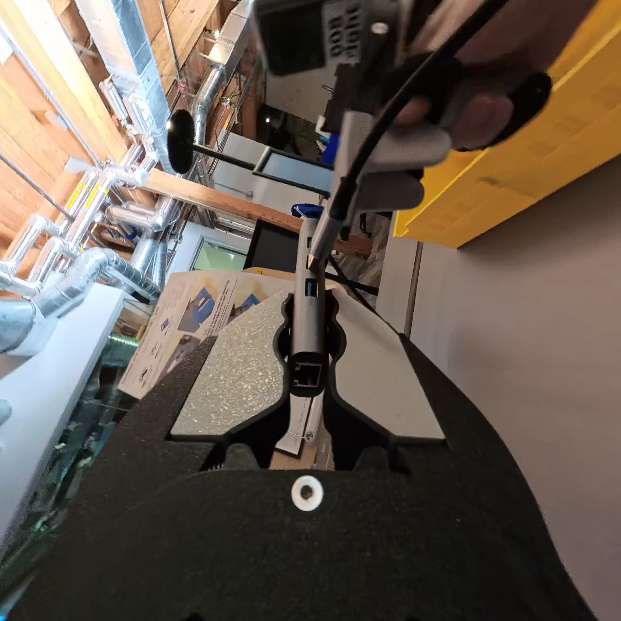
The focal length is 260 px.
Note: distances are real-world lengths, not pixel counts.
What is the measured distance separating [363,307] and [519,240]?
300 mm

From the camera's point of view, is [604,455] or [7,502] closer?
[604,455]

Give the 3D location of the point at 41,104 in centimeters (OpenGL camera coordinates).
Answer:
(-224.6, 172.4, -217.9)

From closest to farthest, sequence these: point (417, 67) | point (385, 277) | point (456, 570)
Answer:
point (456, 570), point (417, 67), point (385, 277)

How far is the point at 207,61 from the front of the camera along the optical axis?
3.844 meters

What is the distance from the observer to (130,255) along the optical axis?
3873mm

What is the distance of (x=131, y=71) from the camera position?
2184 mm

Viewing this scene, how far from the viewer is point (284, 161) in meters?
1.007

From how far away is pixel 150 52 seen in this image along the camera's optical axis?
2.271 m

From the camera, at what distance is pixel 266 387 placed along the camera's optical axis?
75 millimetres

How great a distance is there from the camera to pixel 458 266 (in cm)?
39.4

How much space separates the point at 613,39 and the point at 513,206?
6.34 inches

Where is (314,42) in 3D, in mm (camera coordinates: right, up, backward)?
(3, 191, -186)

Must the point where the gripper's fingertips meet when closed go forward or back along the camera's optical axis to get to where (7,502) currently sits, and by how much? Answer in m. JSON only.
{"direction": "forward", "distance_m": 1.855}

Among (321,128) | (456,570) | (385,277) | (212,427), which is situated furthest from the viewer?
(321,128)

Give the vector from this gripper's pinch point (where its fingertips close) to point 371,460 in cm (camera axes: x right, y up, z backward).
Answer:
(1.4, -4.2, 8.6)

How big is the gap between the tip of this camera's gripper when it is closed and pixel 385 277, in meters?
0.555

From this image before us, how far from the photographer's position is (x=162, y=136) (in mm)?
2862

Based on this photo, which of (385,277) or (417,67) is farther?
(385,277)

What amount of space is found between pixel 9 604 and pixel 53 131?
4803mm

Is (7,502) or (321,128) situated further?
(7,502)

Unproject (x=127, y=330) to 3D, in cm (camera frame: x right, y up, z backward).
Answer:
(-263.5, -29.1, -375.4)

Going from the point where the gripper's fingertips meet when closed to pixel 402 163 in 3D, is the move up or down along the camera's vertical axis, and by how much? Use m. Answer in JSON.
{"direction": "up", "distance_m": 0.071}

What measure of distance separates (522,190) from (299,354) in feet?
1.086

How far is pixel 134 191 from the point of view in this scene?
9.991 ft

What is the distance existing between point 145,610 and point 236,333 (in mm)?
68

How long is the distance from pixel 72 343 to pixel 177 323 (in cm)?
261.4
